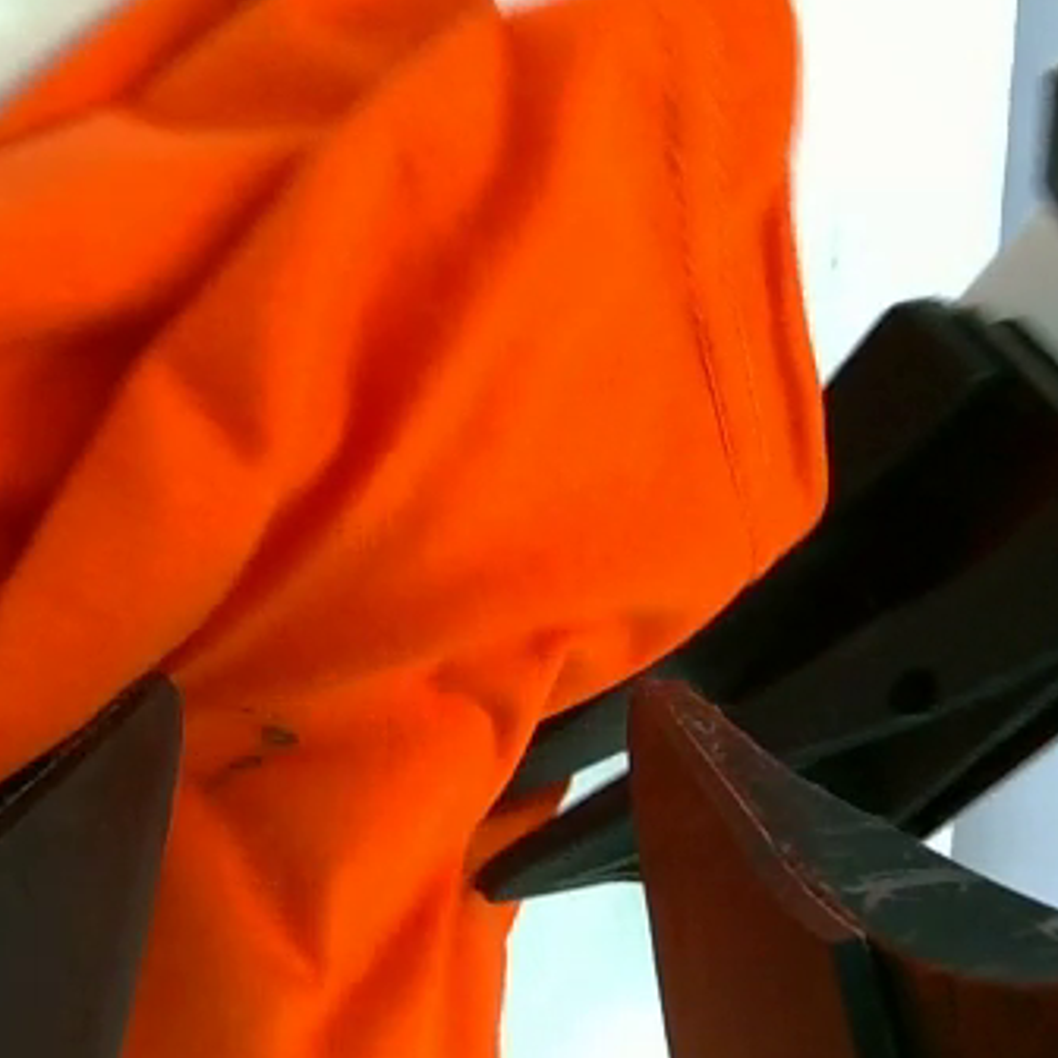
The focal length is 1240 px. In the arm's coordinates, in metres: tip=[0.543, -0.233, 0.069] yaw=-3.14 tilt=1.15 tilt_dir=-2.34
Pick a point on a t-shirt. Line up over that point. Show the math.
T-shirt: pixel (244, 366)
Spot straight below the gripper: (291, 685)
Error right in the image ≈ -0.017 m
Error up in the image ≈ 0.040 m
Image right, in the arm's axes = (cos(yaw), sin(yaw)) = (cos(-3.14), sin(-3.14)) = (-1.000, -0.002)
Image up, in the arm's axes = (-sin(yaw), cos(yaw)) = (0.002, -1.000)
Move = error right × image right + error up × image up = -0.017 × (-1.000, -0.002) + 0.040 × (0.002, -1.000) = (0.017, -0.040) m
Goal = tip + move = (0.543, -0.233) + (0.017, -0.040) = (0.560, -0.273) m
Length of the move = √(0.017² + (-0.040)²) = 0.043 m
Lined up to begin with (within 0.02 m)? 0.043 ≥ 0.02, so no
